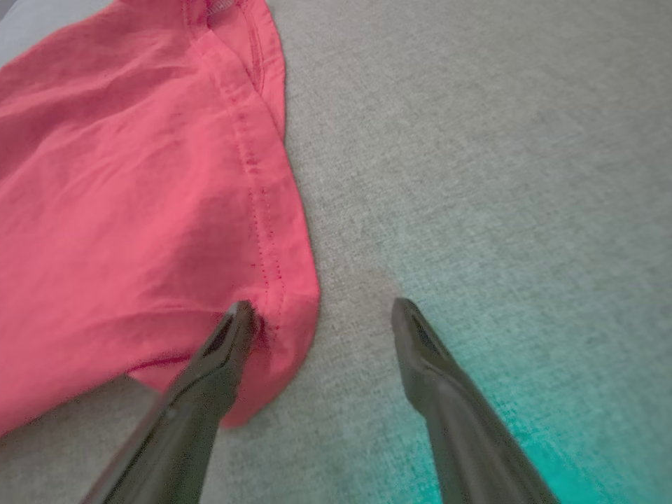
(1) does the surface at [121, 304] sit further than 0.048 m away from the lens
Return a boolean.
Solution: true
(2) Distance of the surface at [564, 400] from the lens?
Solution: about 0.08 m
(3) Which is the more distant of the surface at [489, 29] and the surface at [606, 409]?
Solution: the surface at [489, 29]
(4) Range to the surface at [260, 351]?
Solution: about 0.10 m
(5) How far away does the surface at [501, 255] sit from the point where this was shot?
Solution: about 0.11 m
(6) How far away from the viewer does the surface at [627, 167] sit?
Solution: about 0.11 m
